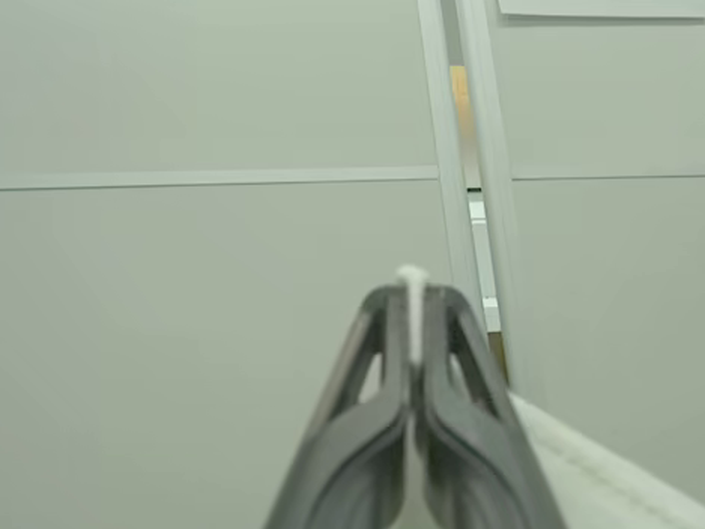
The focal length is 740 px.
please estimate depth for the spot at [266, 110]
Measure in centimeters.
93.0
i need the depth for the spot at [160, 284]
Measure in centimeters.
82.4
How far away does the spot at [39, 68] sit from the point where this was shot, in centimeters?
92.7
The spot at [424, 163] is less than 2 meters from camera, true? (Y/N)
Y
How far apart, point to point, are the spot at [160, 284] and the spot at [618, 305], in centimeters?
52.7
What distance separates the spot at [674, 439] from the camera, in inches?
31.0
